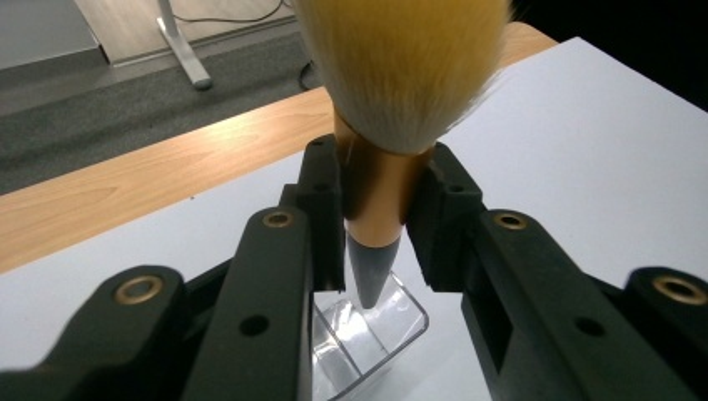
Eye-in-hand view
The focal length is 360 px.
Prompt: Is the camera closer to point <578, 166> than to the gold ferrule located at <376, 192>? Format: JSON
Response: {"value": false}

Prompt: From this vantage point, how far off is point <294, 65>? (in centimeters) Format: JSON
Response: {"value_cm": 152.3}

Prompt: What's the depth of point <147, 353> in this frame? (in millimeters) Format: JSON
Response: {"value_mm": 51}

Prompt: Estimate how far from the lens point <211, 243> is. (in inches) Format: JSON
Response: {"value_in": 11.4}

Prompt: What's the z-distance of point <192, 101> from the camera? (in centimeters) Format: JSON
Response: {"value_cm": 132.7}

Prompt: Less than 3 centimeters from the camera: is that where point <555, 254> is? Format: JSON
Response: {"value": false}

